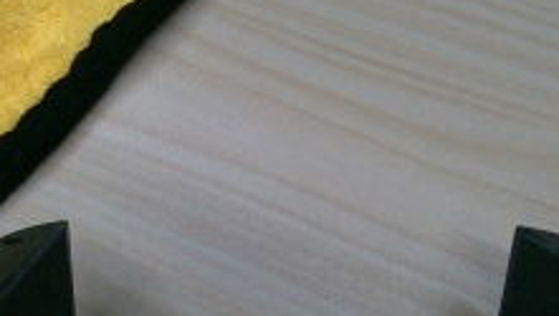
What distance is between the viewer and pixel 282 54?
0.142 meters

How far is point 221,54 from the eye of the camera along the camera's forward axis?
0.140 metres

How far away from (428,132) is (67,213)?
8.3cm

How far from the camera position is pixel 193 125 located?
0.127 meters

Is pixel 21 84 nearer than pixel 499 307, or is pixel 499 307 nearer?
pixel 499 307

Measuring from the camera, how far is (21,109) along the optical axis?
0.124 meters

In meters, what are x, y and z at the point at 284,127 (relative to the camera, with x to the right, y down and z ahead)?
(0.001, -0.007, 0.128)

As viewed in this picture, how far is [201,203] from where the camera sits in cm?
11.5

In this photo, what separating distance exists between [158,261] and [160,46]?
0.059m

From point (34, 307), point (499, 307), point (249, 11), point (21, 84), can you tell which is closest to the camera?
point (34, 307)

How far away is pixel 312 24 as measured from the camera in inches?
5.85

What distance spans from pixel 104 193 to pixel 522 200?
8.9 cm

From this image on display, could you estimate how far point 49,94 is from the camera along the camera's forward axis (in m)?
0.127

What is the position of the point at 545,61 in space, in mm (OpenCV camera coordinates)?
(66, -24, 146)

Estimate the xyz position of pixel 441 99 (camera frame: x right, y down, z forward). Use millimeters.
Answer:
(38, -14, 137)

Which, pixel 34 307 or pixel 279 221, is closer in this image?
pixel 34 307

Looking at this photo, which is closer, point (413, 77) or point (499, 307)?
point (499, 307)

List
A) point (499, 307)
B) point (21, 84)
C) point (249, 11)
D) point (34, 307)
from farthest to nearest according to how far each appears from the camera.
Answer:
point (249, 11)
point (21, 84)
point (499, 307)
point (34, 307)

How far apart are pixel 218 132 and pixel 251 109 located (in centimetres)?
1.0

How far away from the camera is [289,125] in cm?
12.9

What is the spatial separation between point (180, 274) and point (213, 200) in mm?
18

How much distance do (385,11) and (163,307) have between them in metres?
0.098

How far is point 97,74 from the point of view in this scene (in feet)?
0.437
